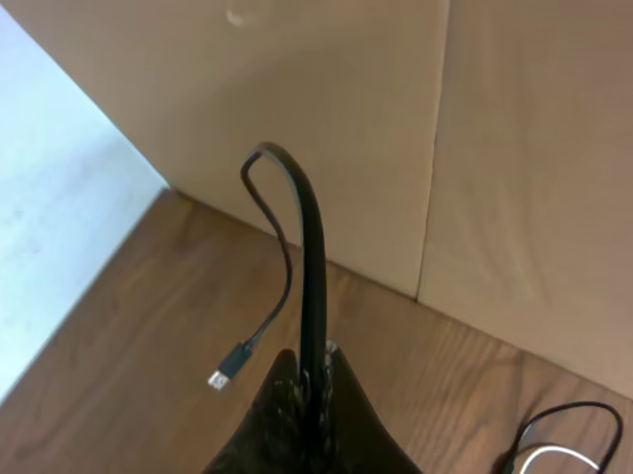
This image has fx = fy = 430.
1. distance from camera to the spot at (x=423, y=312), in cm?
50.9 cm
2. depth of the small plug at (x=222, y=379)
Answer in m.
0.499 m
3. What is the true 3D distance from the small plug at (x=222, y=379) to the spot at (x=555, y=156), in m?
0.417 m
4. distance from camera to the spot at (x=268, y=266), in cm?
56.9 cm
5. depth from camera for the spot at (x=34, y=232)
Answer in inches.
19.6 in
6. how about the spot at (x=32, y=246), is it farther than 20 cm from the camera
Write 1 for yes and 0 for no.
1
